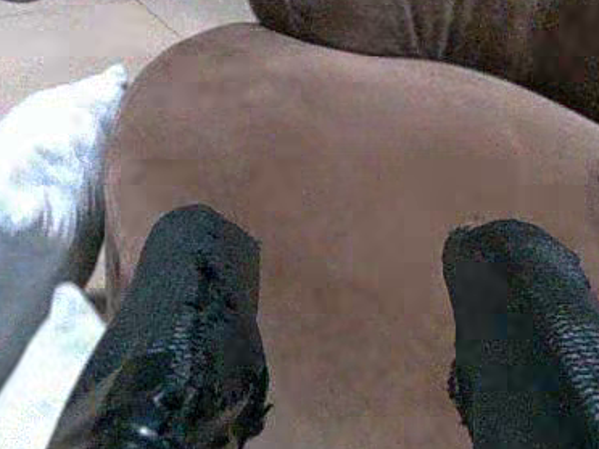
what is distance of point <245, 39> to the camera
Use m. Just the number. 0.65
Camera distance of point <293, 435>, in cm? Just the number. 34
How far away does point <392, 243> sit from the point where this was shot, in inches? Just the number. 17
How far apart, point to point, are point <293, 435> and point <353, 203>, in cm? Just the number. 16
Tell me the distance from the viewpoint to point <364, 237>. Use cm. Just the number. 42
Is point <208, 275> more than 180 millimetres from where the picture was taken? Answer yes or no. no
